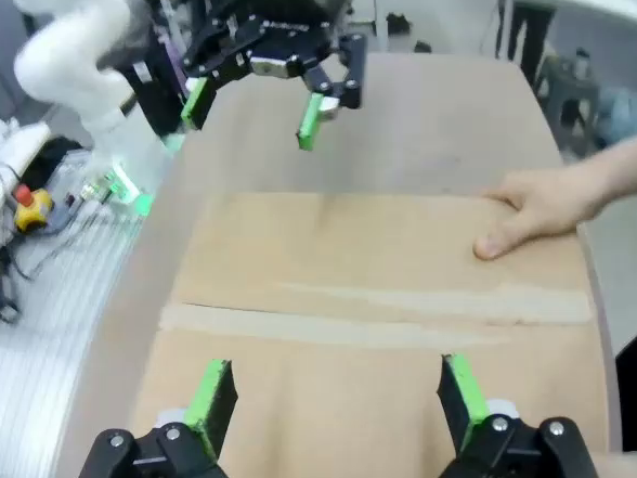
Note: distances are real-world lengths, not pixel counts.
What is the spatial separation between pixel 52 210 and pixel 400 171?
2.405 feet

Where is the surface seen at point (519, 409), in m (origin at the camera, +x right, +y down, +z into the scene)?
(0.139, 0.117, 0.228)

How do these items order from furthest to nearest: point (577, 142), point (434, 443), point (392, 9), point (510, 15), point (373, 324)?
point (392, 9) → point (577, 142) → point (510, 15) → point (373, 324) → point (434, 443)

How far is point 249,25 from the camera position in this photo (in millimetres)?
295

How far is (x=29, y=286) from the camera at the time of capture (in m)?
0.63

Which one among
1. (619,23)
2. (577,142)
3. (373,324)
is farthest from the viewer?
(577,142)

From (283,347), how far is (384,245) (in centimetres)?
11.8

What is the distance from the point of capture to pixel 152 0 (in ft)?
5.64

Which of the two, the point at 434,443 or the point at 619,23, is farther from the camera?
the point at 619,23

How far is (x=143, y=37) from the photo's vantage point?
1.88m

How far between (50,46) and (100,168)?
286 mm

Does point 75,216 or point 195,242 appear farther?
point 75,216

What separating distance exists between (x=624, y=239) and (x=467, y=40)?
1.47 m

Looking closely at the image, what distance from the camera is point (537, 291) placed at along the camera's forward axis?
0.28m

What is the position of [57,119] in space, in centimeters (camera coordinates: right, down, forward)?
(-193.3, -89.6, 236.4)

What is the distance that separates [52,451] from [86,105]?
1.845 feet

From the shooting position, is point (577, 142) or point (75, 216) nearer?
point (75, 216)

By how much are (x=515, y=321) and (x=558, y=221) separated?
9.7 cm

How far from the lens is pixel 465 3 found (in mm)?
2393

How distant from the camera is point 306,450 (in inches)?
9.00

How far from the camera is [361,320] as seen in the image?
284 mm

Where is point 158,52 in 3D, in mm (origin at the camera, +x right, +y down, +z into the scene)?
(-834, -979, 1773)

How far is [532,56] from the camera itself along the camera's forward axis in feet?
4.79
